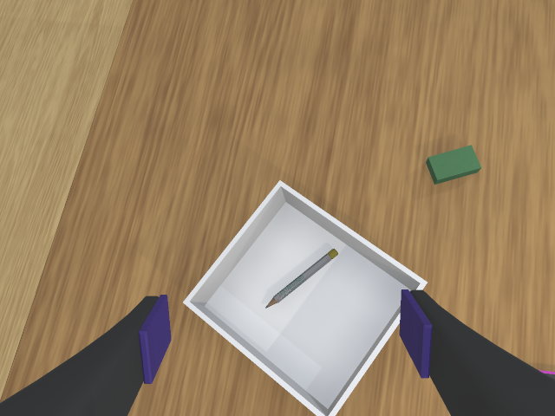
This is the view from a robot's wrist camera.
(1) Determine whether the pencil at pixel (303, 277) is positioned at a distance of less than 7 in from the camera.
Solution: No.
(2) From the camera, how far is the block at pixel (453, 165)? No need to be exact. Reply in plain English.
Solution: Close to 18 in.
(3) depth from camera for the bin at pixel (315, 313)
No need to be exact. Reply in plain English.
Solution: That's 17 in.
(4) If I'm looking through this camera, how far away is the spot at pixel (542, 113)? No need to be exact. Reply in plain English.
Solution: 19 in or so.
